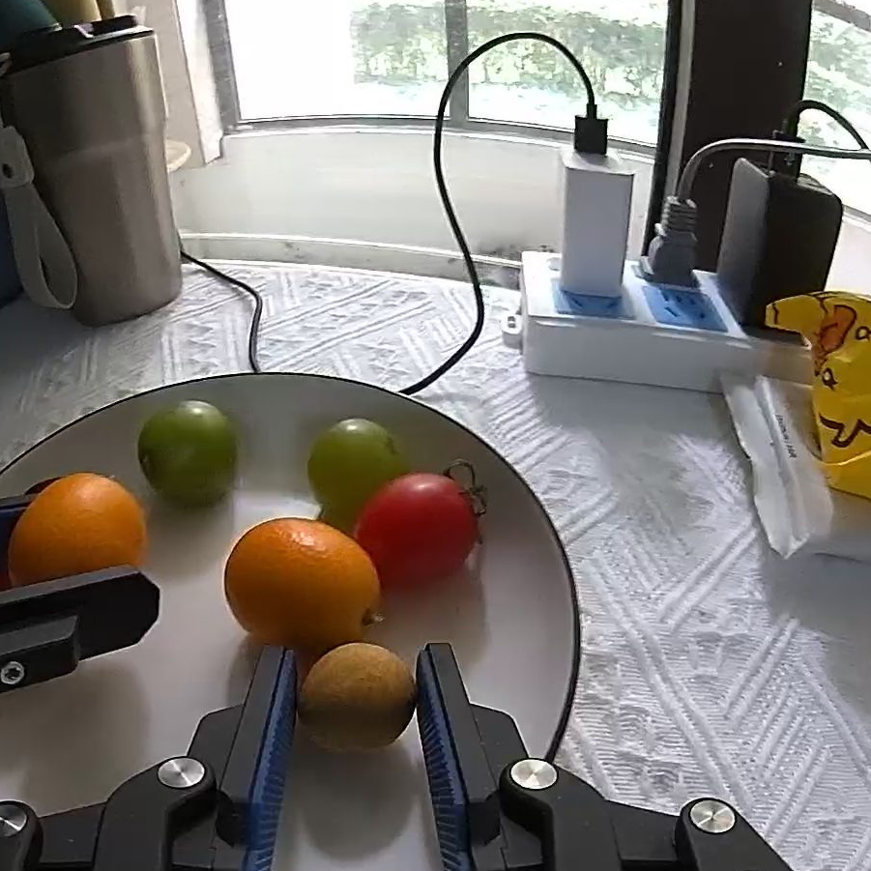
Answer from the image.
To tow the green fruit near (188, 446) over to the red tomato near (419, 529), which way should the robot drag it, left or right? right
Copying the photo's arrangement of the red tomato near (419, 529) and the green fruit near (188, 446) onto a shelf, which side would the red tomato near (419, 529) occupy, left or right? right
